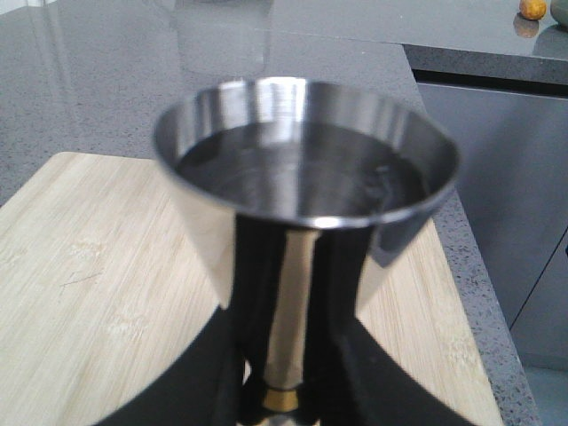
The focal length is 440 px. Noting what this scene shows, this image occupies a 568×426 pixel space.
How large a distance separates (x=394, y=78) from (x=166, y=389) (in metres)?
0.57

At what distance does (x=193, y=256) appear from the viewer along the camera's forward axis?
0.26m

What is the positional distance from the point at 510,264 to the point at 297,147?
3.204 feet

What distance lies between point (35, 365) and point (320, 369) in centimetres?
16.8

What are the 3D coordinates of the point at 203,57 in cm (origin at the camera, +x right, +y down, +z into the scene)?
(-10.9, -18.6, 59.2)

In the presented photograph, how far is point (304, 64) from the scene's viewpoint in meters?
0.60

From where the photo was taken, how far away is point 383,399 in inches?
2.68

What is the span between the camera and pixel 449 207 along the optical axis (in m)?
0.34

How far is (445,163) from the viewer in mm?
87

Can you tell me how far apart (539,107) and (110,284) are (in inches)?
29.61

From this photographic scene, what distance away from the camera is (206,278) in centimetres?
24.2

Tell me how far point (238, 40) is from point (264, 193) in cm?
60.8

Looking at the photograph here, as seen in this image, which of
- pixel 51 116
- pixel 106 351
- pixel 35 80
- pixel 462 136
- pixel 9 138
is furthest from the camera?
pixel 462 136

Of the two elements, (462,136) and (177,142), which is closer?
(177,142)

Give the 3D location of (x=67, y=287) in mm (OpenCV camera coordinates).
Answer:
(-114, 48, 231)

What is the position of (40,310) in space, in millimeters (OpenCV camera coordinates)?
(-120, 57, 218)

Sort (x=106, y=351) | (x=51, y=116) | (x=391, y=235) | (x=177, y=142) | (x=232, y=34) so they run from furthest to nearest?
(x=232, y=34)
(x=51, y=116)
(x=106, y=351)
(x=177, y=142)
(x=391, y=235)

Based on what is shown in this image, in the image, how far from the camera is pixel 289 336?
7.7cm

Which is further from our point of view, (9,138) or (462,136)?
(462,136)

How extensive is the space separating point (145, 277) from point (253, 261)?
0.627 feet

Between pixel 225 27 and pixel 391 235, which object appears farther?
pixel 225 27

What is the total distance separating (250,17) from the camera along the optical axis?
2.581 feet

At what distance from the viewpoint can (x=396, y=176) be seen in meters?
0.10
